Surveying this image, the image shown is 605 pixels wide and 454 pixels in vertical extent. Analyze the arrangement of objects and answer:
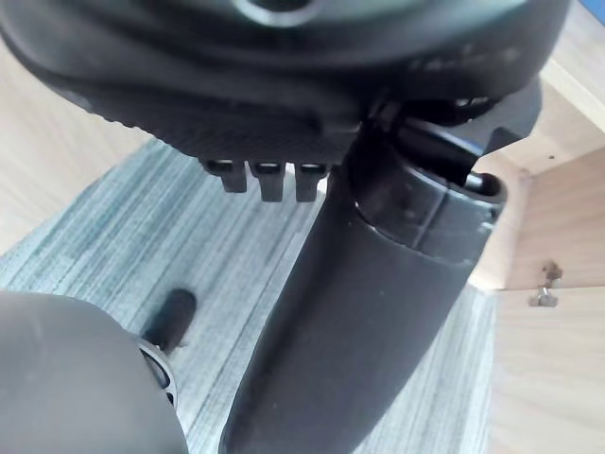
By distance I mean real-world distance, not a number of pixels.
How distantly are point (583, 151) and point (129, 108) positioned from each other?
958mm

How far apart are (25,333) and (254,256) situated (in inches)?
18.21

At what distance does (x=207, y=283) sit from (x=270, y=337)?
1.806 ft

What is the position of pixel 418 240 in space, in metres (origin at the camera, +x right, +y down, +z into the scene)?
(0.018, 0.000, 0.049)

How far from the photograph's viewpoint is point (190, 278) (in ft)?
1.849

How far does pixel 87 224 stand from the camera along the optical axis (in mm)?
529

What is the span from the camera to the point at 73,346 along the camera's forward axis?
0.534 ft

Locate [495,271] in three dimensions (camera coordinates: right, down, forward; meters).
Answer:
(0.459, 0.079, 0.712)

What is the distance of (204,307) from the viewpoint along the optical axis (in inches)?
22.08

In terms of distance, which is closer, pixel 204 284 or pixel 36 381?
pixel 36 381

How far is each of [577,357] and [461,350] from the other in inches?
9.41

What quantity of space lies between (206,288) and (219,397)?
0.678ft

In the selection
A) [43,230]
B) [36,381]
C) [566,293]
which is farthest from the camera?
[566,293]

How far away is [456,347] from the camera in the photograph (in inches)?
27.97

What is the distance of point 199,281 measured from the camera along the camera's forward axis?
0.568 m

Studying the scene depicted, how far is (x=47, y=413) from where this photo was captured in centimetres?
13.1

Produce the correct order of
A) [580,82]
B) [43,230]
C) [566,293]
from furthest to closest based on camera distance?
[566,293] > [43,230] > [580,82]

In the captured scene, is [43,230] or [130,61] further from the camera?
[43,230]

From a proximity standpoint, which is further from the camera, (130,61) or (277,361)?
(277,361)

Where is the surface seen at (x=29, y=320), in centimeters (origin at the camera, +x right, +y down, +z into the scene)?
(-15.5, 4.4, 15.4)

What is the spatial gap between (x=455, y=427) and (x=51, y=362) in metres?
0.799

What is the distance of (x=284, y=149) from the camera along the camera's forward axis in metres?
0.072

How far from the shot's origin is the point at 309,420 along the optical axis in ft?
0.211
